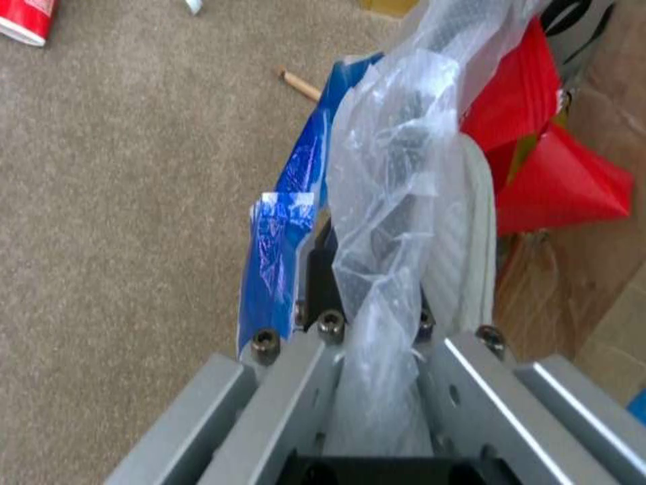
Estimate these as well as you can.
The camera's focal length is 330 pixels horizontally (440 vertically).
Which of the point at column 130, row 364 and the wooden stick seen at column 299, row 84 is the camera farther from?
The wooden stick seen at column 299, row 84, it's more distant.
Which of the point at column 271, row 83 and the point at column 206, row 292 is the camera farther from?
The point at column 271, row 83, it's more distant.
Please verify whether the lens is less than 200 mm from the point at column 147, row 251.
No
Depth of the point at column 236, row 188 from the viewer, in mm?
I'd say 411 mm.
